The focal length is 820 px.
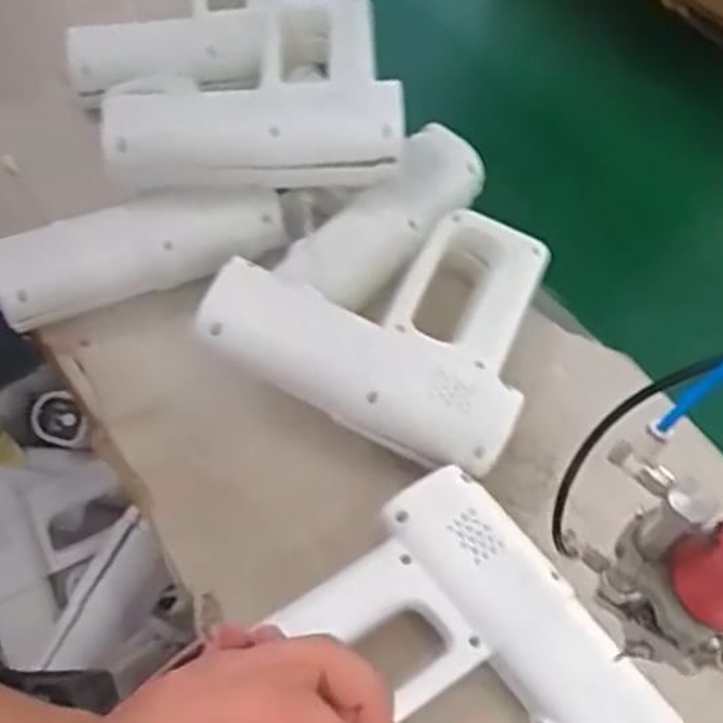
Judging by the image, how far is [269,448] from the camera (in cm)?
57.1

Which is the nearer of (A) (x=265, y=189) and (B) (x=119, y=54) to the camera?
(A) (x=265, y=189)

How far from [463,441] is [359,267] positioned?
0.178m

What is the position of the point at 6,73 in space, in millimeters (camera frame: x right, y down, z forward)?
(-312, -252, 716)

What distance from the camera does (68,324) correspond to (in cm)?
60.3

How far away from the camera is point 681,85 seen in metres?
0.952

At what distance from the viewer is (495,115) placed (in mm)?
1117

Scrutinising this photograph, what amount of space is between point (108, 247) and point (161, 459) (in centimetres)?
15.2

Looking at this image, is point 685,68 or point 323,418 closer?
point 323,418

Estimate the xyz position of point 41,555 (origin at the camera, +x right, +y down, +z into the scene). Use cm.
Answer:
(-31.6, 19.1, 80.5)

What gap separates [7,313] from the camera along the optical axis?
568mm

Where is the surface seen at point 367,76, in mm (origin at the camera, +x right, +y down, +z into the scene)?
(4, -204, 591)

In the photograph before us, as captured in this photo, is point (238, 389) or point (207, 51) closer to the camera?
point (238, 389)

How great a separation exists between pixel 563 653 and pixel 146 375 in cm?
33.6

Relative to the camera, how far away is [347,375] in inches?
20.38

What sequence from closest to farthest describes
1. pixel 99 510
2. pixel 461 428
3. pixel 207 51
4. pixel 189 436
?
pixel 461 428 < pixel 189 436 < pixel 207 51 < pixel 99 510

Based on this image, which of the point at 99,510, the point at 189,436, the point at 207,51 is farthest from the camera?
the point at 99,510

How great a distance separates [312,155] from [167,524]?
27.2 cm

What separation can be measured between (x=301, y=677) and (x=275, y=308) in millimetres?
266

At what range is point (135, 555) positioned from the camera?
0.746 m

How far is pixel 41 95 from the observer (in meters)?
0.716

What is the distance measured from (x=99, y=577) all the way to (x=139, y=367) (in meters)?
0.267

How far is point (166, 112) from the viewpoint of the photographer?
0.577 metres
